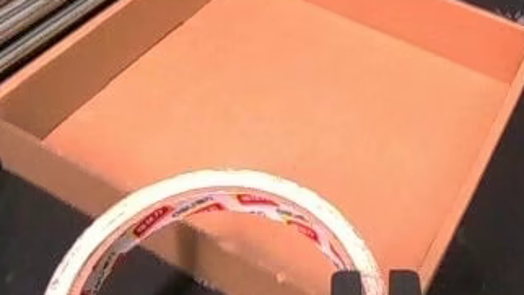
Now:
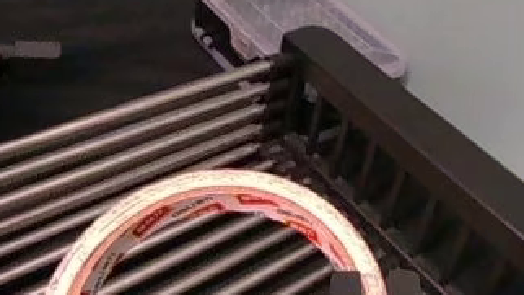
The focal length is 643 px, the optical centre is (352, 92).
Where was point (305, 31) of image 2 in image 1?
out of view
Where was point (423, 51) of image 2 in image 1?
out of view
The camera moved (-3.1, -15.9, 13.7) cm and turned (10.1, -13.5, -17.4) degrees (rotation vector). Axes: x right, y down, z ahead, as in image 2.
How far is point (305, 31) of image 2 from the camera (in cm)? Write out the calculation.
In image 1: out of view, so can't triangulate
Depth by eye ~ 37.7 cm
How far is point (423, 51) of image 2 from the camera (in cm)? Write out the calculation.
In image 1: out of view, so can't triangulate
Depth by eye ~ 44.5 cm
